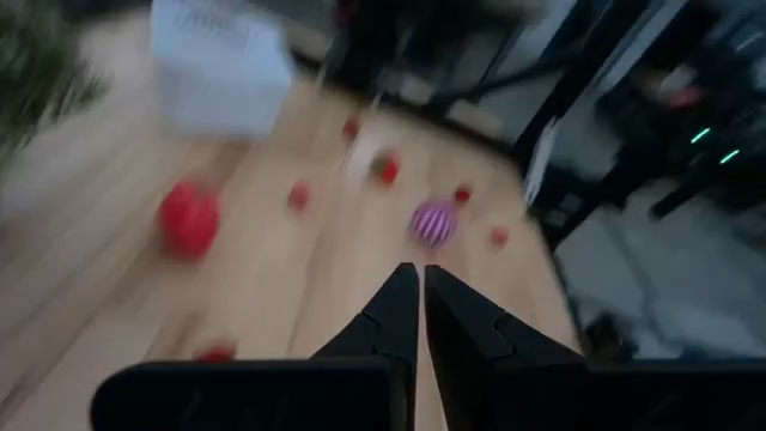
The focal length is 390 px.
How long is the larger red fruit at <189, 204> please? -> 6.6 cm
